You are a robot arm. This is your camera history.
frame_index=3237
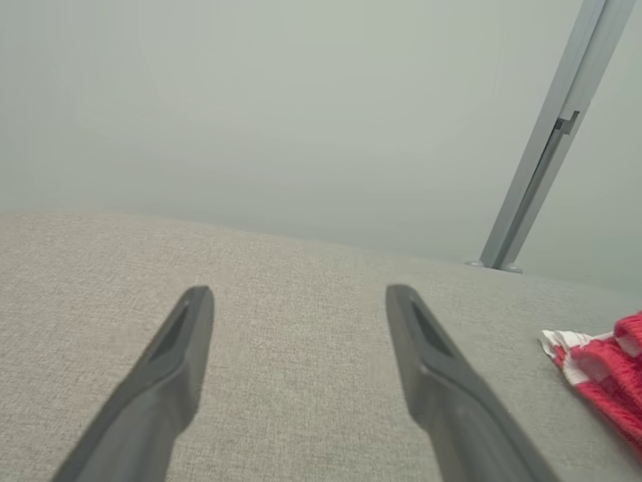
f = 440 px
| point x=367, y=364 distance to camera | 270 mm. |
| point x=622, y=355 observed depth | 269 mm. |
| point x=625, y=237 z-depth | 750 mm. |
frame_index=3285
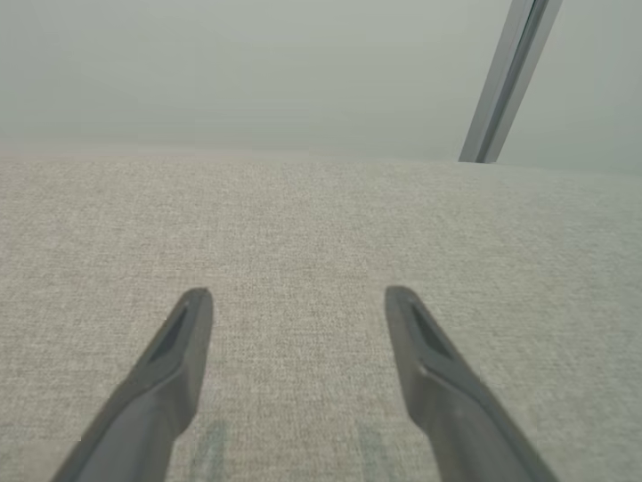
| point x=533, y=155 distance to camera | 689 mm. |
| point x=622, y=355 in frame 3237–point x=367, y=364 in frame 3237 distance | 159 mm. |
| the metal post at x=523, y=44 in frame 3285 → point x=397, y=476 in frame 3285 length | 621 mm. |
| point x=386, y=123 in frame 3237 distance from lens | 664 mm. |
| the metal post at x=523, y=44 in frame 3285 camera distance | 591 mm. |
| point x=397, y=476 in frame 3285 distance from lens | 123 mm. |
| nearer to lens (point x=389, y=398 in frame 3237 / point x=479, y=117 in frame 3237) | Point x=389, y=398 in frame 3237. |
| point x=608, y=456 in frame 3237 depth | 235 mm. |
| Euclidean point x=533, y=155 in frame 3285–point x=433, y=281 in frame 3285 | 581 mm. |
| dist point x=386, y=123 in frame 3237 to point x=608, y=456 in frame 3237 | 524 mm. |
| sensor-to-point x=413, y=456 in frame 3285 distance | 129 mm. |
